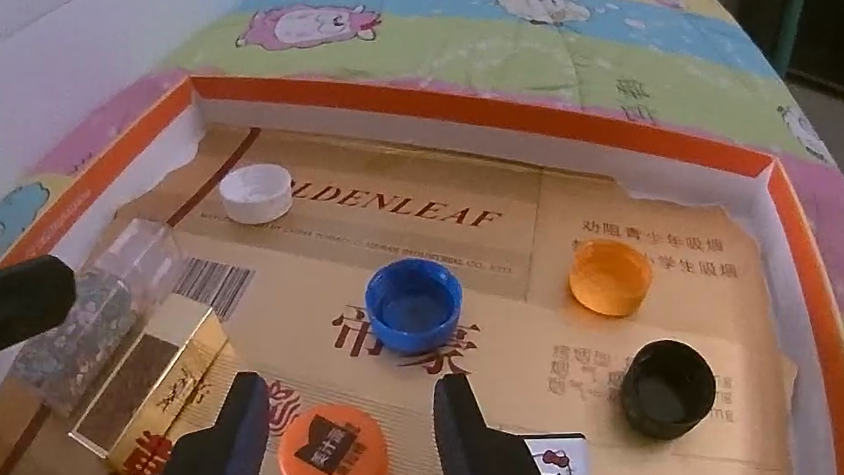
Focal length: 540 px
The width of the white cap is 3.1 centimetres.
Along the camera's viewing axis, the white cap is 22.3 centimetres out.
From the lens, the orange lid located at [333, 456] is about 13.6 centimetres away.
